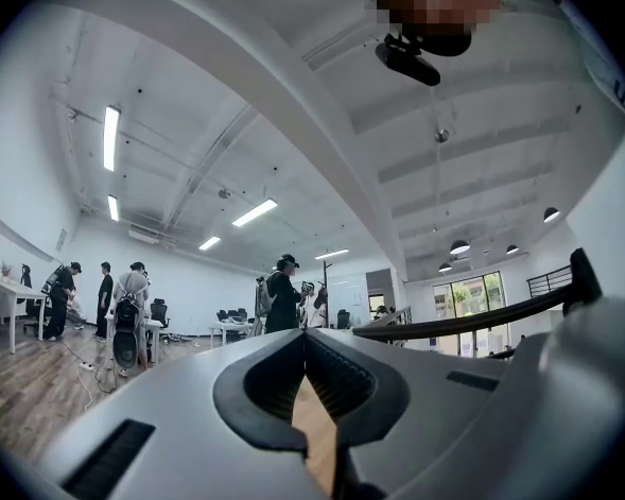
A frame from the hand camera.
Prompt: Guess how far pixel (406,174) is from the lens. Give it in m. Just the number.
Response: 2.80

Prompt: the depth at pixel (372,252)? Give it in m. Just the number.
Response: 5.38

Prompt: So how far away from us is pixel (411,226) in this picture? Give it in m. Just the number.
Response: 4.88

Prompt: What's the distance to pixel (170,289) from the camera position? Give it in m. Just the number.
Response: 3.97

